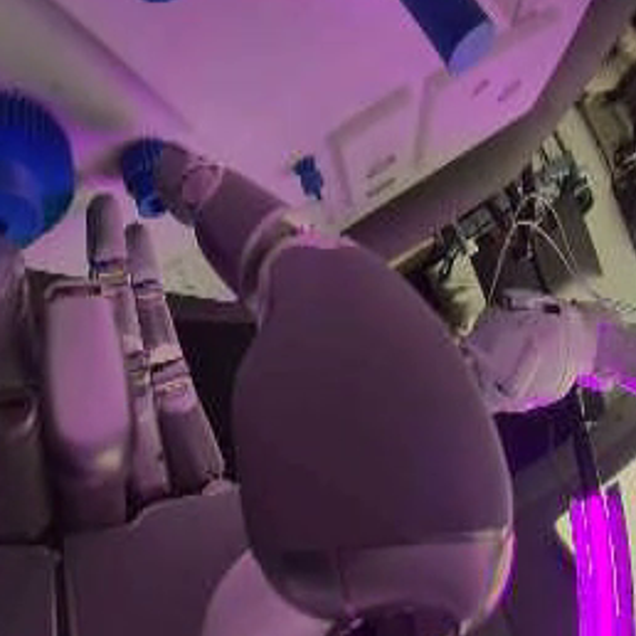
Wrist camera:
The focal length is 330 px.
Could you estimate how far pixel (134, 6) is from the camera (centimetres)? 5.9 centimetres
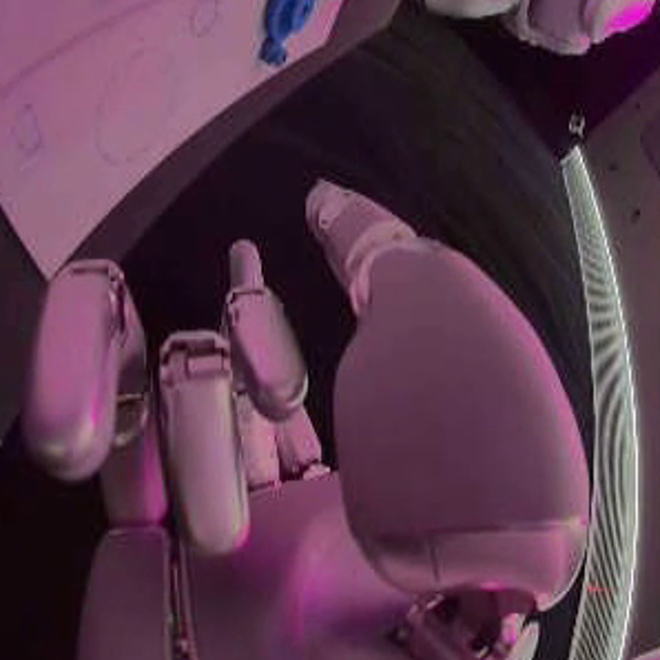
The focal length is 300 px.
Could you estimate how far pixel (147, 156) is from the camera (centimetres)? 17.1 centimetres
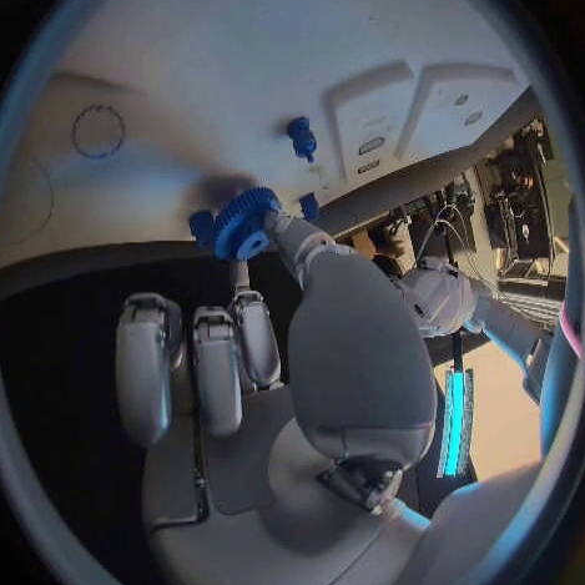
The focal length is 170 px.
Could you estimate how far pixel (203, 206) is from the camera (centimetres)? 11.8 centimetres
